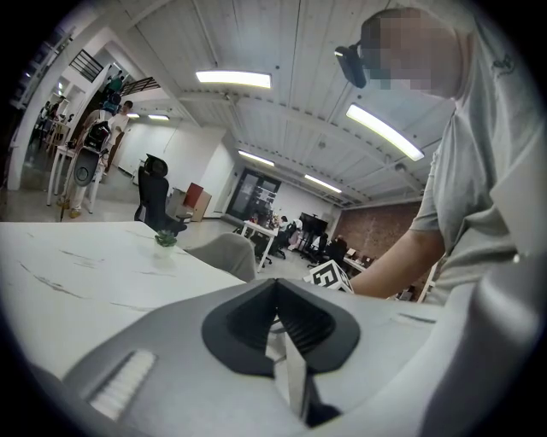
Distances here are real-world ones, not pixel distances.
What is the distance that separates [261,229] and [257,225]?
16.1 cm

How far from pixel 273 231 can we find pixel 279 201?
92.15 inches

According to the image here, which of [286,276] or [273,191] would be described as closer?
[286,276]

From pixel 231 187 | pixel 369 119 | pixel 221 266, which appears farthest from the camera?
pixel 231 187

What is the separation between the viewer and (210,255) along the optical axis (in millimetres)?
803

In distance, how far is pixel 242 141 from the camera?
12.446ft

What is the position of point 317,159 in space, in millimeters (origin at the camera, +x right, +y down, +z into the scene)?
(1100, -1533, 3234)

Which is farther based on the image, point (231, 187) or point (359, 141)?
point (231, 187)

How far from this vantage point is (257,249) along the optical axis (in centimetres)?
279.1

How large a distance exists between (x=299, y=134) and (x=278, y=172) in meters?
2.012

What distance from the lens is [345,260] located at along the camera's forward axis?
2.958m

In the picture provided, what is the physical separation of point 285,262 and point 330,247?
1.244m

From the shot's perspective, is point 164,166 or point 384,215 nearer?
point 164,166

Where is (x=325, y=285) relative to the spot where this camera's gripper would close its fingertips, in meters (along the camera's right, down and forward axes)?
(0.083, 0.078, 0.108)

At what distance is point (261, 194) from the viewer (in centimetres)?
458.3

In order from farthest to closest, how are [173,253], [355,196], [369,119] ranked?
[355,196] → [369,119] → [173,253]

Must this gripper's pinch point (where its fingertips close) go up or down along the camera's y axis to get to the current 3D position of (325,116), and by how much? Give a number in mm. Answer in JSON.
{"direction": "up", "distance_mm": 1739}

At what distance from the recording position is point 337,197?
174.09 inches

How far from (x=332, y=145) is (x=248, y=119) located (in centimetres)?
201.6

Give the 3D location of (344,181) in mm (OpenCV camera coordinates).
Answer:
(2120, -1091, 3734)

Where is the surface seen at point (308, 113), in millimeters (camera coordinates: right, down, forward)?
(561, -1792, 1862)

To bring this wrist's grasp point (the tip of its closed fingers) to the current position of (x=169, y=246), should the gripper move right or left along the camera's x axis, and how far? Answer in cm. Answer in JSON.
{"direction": "left", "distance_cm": 34.1}

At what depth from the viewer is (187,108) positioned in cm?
237.5

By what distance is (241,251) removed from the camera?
33.99 inches

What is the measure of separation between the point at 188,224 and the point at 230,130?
2.908 meters

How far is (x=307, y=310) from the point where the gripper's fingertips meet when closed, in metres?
0.039

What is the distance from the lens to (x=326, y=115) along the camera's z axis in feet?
5.766
